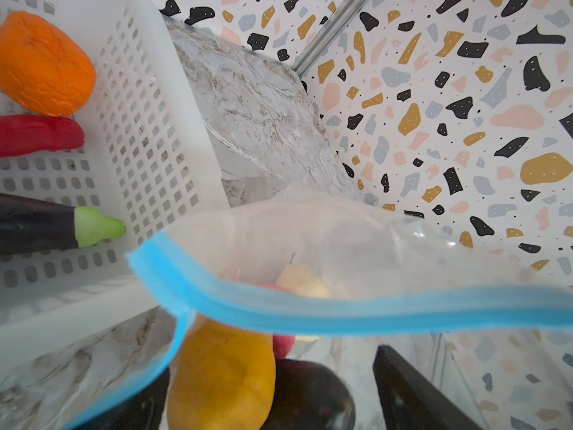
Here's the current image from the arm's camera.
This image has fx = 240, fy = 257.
Prompt: I'm trying to figure out if pixel (x=90, y=176) or pixel (x=28, y=413) is closer to the camera. Which? Return JSON.
Response: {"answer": "pixel (x=28, y=413)"}

Prompt: How far away does pixel (x=124, y=366) sit from the point where this was shot, in centimeters? Round it. Return JSON.
Response: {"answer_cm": 17}

Prompt: What's the extra depth of pixel (x=442, y=233) beyond pixel (x=247, y=166), in centimeters? Round it. Return JSON.
Response: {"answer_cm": 23}

